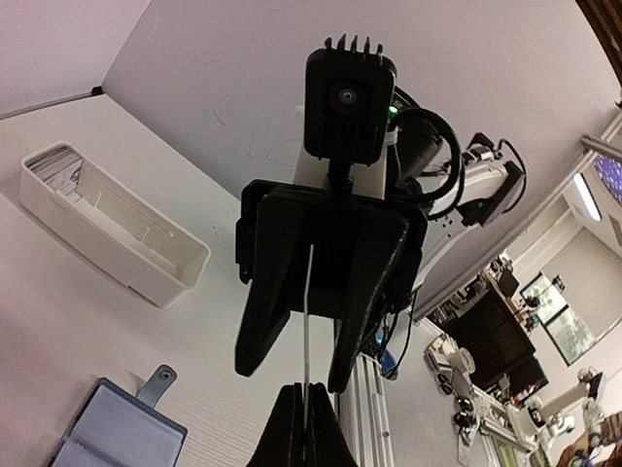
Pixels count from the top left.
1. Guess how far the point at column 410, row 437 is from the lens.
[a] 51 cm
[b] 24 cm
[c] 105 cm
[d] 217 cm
a
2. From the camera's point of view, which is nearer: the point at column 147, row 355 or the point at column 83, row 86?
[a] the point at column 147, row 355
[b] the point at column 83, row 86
a
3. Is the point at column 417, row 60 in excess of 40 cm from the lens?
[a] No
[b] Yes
b
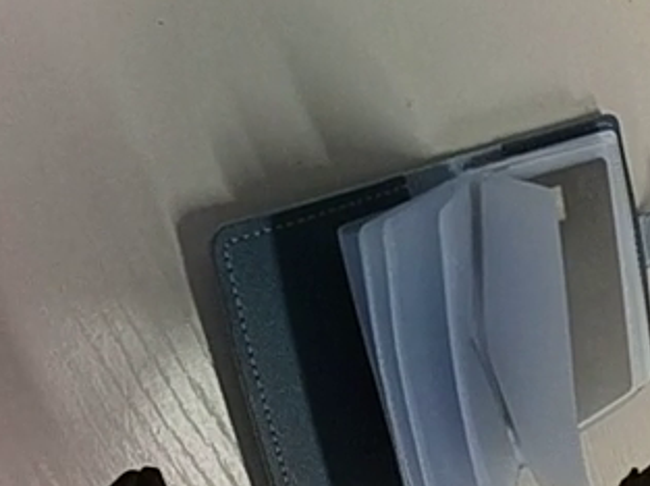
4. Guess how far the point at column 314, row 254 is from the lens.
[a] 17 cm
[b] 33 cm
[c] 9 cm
a
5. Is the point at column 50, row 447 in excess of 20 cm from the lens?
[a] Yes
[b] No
b
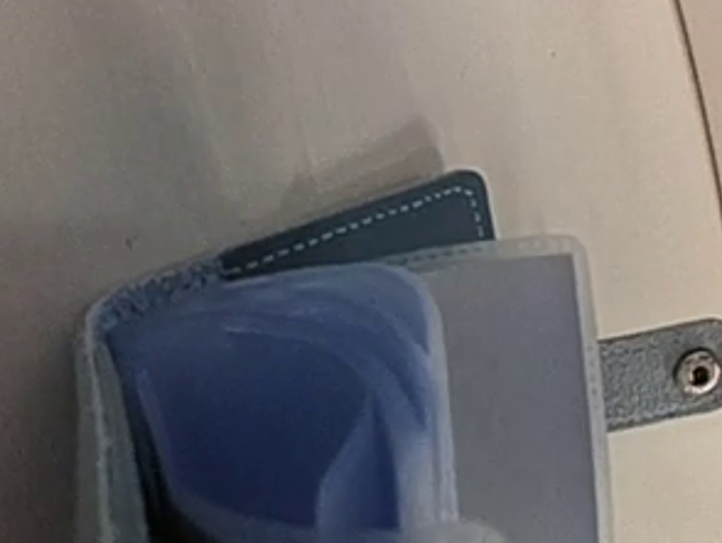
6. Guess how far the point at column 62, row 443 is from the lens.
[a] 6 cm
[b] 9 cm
b
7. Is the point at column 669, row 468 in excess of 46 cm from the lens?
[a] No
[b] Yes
a
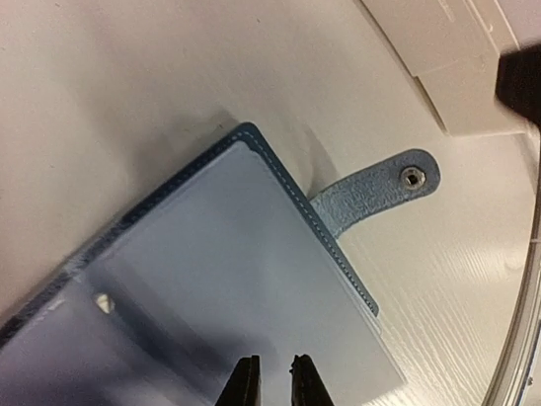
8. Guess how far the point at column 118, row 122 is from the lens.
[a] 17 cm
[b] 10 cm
b
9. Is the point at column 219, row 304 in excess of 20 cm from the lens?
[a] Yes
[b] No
b
